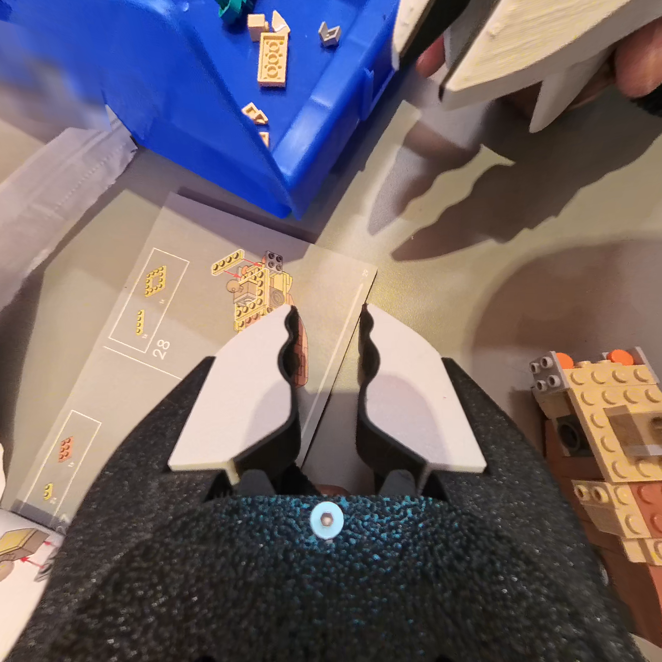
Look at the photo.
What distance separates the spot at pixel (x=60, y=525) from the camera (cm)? 13.8
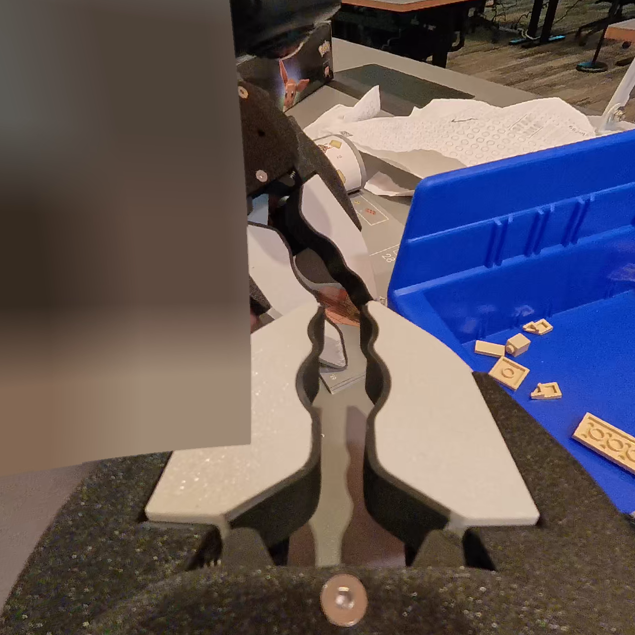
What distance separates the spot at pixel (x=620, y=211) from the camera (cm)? 19.2
